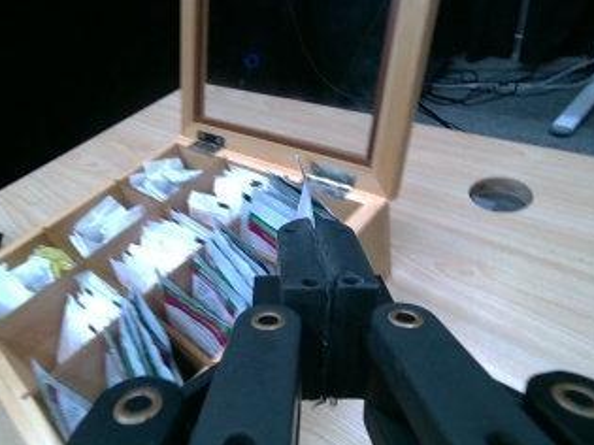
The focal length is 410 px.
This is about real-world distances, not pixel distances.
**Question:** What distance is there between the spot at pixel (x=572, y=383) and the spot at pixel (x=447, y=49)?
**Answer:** approximately 2.329 meters

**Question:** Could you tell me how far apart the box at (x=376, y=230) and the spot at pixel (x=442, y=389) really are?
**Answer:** approximately 0.219 meters

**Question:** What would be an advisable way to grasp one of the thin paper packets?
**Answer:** Gently, by its upper edge

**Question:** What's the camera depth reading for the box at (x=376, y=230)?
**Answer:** approximately 0.270 meters

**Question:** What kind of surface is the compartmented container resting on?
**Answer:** A light wood-grain tabletop

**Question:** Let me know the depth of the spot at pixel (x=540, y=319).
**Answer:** approximately 0.268 meters

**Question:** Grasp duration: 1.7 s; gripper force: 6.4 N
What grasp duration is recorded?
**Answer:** The recorded grasp duration is 1.7 s.

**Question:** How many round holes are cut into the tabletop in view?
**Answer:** One

